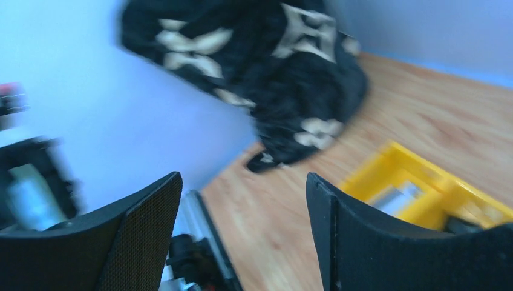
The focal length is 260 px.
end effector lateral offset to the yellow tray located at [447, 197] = Right 12.9 inches
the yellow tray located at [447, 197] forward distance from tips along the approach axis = 5.1 inches
